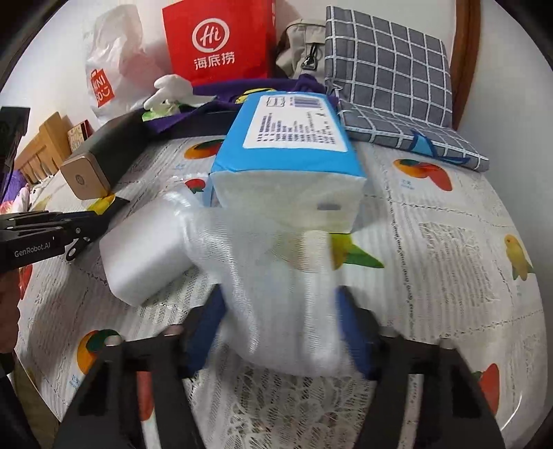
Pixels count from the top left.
In this image, the depth of point x=344, y=386 is roughly 9 centimeters.
Of point x=408, y=175 and point x=344, y=183, nearest the camera position is point x=344, y=183.
The distance from the camera to point x=160, y=125 is 24 centimeters.
Point x=247, y=74 is at a depth of 35 centimeters.
Measured point to point, point x=408, y=175 and point x=247, y=74 are 37 centimeters apart.
The distance of point x=160, y=125 from point x=264, y=324 is about 29 centimeters.
